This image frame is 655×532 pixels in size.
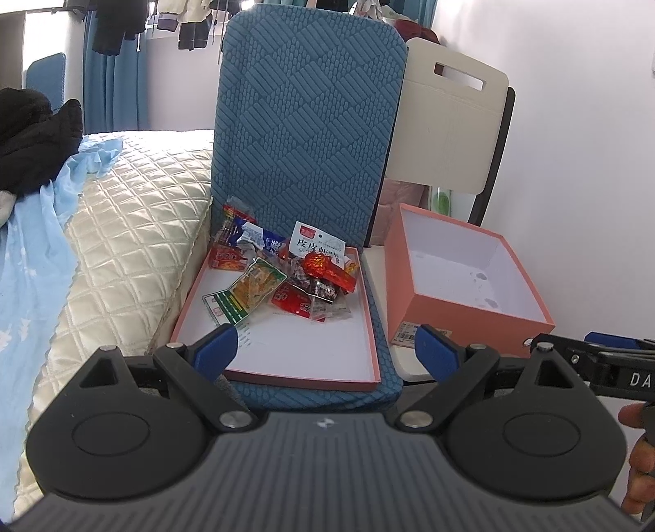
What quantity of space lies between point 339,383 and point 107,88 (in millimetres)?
2374

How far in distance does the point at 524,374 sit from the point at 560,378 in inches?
0.58

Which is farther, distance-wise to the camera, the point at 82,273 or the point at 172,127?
the point at 172,127

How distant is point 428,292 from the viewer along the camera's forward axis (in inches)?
26.02

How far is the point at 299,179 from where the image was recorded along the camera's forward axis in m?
0.63

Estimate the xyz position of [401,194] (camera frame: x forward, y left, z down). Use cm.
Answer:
(132.2, -31.9, -28.5)

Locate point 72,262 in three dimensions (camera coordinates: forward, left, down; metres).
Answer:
(0.342, 0.386, 0.005)

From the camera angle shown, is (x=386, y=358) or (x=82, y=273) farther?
(x=386, y=358)

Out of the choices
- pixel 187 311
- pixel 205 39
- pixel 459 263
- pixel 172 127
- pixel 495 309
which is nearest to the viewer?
pixel 187 311

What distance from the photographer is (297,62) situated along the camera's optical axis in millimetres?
493

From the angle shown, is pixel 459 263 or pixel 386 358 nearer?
pixel 386 358

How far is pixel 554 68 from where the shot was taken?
60.2 centimetres

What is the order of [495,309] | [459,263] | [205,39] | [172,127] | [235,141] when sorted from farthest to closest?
[172,127]
[205,39]
[459,263]
[495,309]
[235,141]

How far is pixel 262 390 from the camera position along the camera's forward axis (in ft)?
1.38

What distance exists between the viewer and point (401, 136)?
627 mm

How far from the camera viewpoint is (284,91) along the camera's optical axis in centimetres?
52.3

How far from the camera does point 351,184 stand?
2.100 ft

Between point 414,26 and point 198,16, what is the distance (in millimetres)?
981

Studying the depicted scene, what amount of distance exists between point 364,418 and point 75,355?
0.36 m

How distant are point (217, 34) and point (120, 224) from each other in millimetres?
1645

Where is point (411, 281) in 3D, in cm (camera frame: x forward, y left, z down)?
(48.0, -13.1, 3.7)

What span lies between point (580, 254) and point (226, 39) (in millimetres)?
930

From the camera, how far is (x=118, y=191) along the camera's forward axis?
508 millimetres
